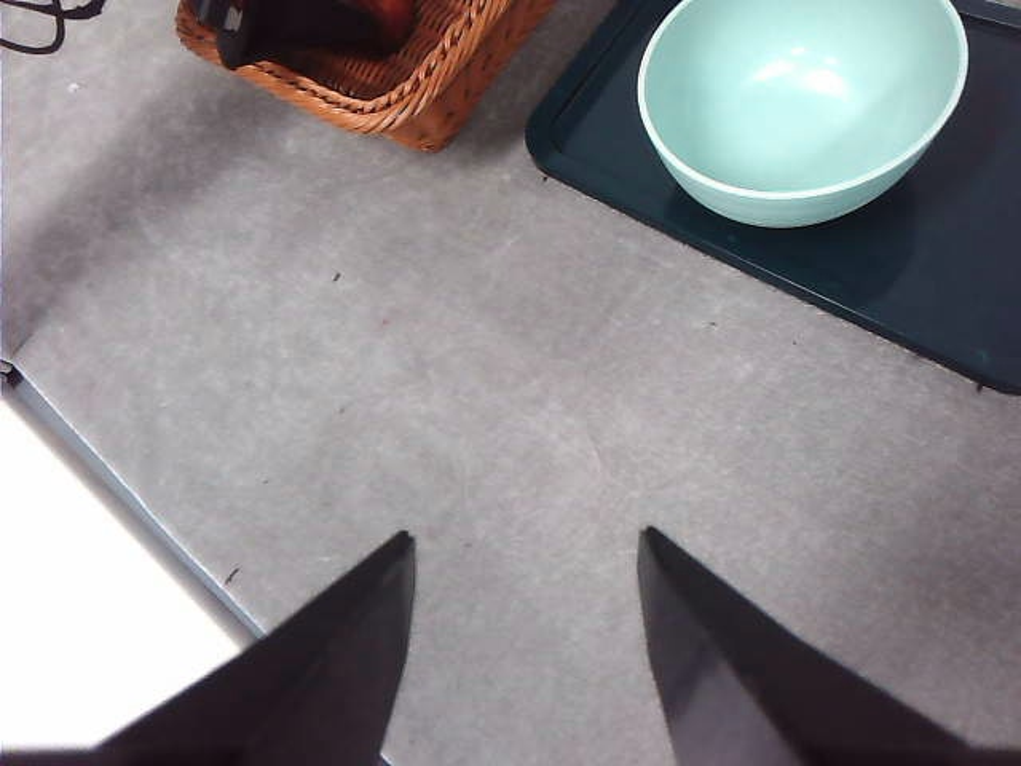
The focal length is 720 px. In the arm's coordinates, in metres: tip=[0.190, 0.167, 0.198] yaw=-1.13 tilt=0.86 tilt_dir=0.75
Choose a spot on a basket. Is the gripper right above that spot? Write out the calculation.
Basket: pixel (417, 96)
Where the gripper would land: (675, 646)
Gap right in the image: about -0.087 m
Gap up in the image: about 0.232 m
Image right, in the arm's axes = (cos(yaw), sin(yaw)) = (cos(-1.13), sin(-1.13)) = (0.427, -0.904)
Image up, in the arm's axes = (-sin(yaw), cos(yaw)) = (0.904, 0.427)
Move = gap right * image right + gap up * image up = -0.087 * (0.427, -0.904) + 0.232 * (0.904, 0.427) = (0.173, 0.178) m
Goal = tip + move = (0.190, 0.167) + (0.173, 0.178) = (0.363, 0.345) m
Distance to move = sqrt(0.173^2 + 0.178^2) = 0.248 m
Lined up (within 0.02 m)? 0.248 >= 0.02, so no
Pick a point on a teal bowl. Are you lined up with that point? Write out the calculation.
Teal bowl: pixel (788, 110)
Where the gripper would land: (675, 646)
Gap right in the image: about 0.073 m
Gap up in the image: about 0.233 m
Image right, in the arm's axes = (cos(yaw), sin(yaw)) = (cos(-1.13), sin(-1.13)) = (0.427, -0.904)
Image up, in the arm's axes = (-sin(yaw), cos(yaw)) = (0.904, 0.427)
Move = gap right * image right + gap up * image up = 0.073 * (0.427, -0.904) + 0.233 * (0.904, 0.427) = (0.242, 0.033) m
Goal = tip + move = (0.190, 0.167) + (0.242, 0.033) = (0.432, 0.200) m
Distance to move = sqrt(0.242^2 + 0.033^2) = 0.244 m
Lined up (within 0.02 m)? 0.244 >= 0.02, so no
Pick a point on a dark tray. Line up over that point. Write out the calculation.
Dark tray: pixel (919, 267)
Where the gripper would land: (675, 646)
Gap right in the image: about 0.111 m
Gap up in the image: about 0.144 m
Image right, in the arm's axes = (cos(yaw), sin(yaw)) = (cos(-1.13), sin(-1.13)) = (0.427, -0.904)
Image up, in the arm's axes = (-sin(yaw), cos(yaw)) = (0.904, 0.427)
Move = gap right * image right + gap up * image up = 0.111 * (0.427, -0.904) + 0.144 * (0.904, 0.427) = (0.178, -0.039) m
Goal = tip + move = (0.190, 0.167) + (0.178, -0.039) = (0.368, 0.128) m
Distance to move = sqrt(0.178^2 + (-0.039)^2) = 0.182 m
Lined up to begin with (within 0.02 m)? 0.182 >= 0.02, so no
